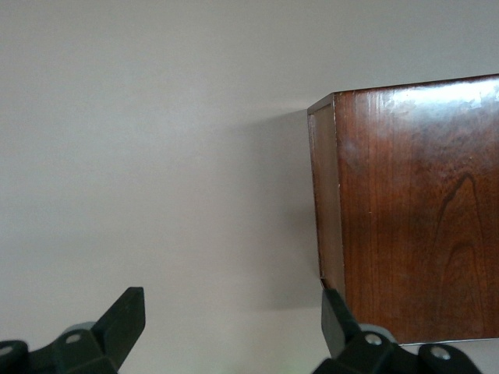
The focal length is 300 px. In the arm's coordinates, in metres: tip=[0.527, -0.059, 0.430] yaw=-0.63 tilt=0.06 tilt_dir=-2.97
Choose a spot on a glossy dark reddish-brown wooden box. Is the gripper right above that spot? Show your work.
Glossy dark reddish-brown wooden box: pixel (406, 155)
Where the gripper would land: (256, 193)
Error right in the image ≈ 0.191 m
Error up in the image ≈ 0.074 m
Image right, in the arm's axes = (cos(yaw), sin(yaw)) = (cos(-0.63), sin(-0.63)) = (0.808, -0.589)
Image up, in the arm's axes = (-sin(yaw), cos(yaw)) = (0.589, 0.808)
Move = error right × image right + error up × image up = 0.191 × (0.808, -0.589) + 0.074 × (0.589, 0.808) = (0.198, -0.053) m
Goal = tip + move = (0.527, -0.059) + (0.198, -0.053) = (0.725, -0.112) m
Distance to move = √(0.198² + (-0.053)²) = 0.205 m
Lined up (within 0.02 m)? 0.205 ≥ 0.02, so no
